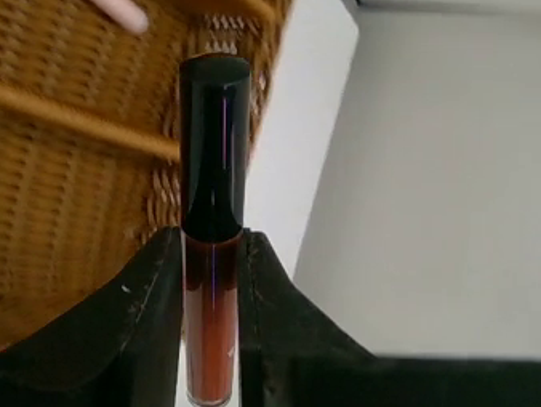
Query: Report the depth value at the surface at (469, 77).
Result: 0.688 m
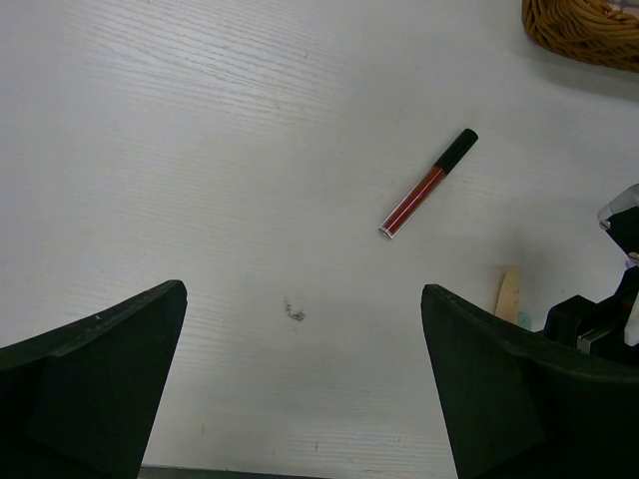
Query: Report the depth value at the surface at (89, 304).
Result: 0.282 m
